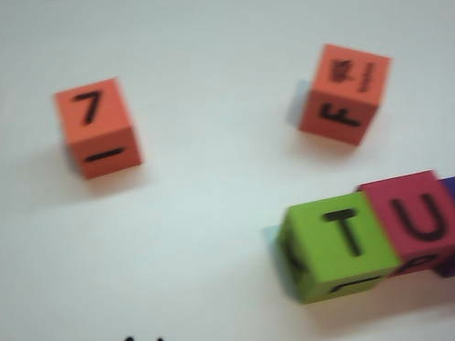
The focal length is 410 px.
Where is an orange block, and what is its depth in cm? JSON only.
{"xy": [345, 95], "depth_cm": 30.2}
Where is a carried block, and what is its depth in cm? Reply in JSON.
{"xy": [335, 245], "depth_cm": 24.4}
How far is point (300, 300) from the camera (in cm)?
27.9
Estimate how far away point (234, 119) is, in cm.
36.0
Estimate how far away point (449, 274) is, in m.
0.28
